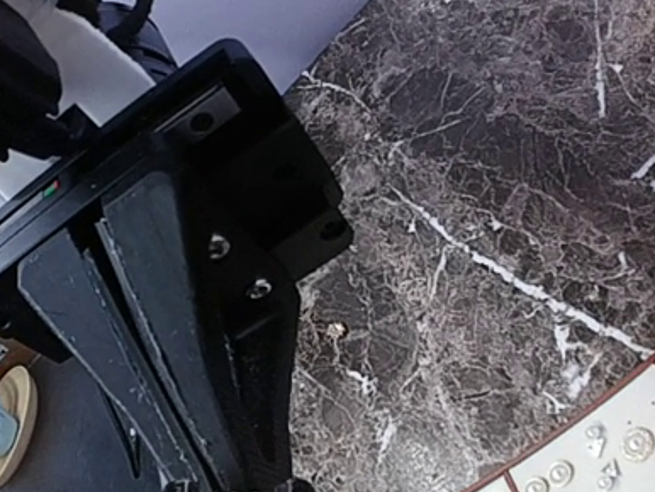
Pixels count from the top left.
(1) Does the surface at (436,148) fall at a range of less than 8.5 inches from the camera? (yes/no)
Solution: No.
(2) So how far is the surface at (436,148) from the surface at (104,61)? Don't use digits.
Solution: Thirteen inches.
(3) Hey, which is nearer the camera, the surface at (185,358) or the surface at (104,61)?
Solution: The surface at (185,358).
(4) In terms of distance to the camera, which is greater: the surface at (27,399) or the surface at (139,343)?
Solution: The surface at (27,399).
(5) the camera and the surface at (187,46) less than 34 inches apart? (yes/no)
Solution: Yes.
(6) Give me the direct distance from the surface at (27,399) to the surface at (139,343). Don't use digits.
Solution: Twenty-eight inches.
